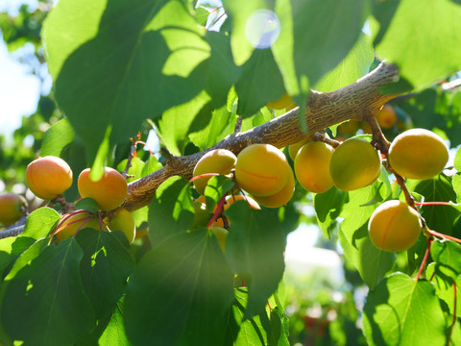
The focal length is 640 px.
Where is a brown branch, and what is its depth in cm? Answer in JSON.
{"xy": [280, 129], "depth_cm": 55.0}
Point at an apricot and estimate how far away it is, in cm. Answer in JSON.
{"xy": [418, 154], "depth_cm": 49.3}
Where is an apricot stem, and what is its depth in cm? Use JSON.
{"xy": [424, 259], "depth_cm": 51.7}
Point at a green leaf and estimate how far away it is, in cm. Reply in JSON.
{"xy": [255, 253], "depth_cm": 43.8}
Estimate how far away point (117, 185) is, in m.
0.563
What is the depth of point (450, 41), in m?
0.357
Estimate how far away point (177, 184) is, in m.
0.486
